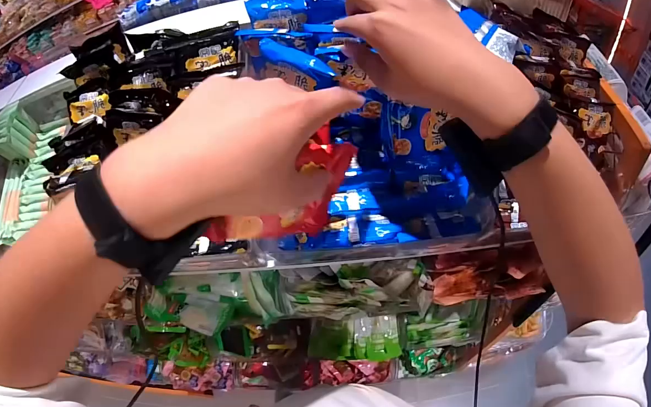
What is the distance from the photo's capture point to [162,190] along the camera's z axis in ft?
0.493

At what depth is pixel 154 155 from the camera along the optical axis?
0.512 feet

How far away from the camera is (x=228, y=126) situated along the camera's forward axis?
0.169 m

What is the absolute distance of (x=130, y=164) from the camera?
0.154m

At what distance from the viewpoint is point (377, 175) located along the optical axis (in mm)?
373

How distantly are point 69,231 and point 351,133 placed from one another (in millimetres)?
325

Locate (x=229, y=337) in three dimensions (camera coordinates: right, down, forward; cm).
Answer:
(-24.4, 35.3, 81.5)

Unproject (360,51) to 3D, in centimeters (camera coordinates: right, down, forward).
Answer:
(3.5, -13.3, 27.7)

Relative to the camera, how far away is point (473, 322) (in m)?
0.824

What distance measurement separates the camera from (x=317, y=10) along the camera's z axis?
0.349m

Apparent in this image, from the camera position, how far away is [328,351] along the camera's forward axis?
0.782 metres

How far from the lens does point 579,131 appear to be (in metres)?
0.343

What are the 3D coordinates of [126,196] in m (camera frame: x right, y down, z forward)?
(-0.098, -0.005, 0.147)
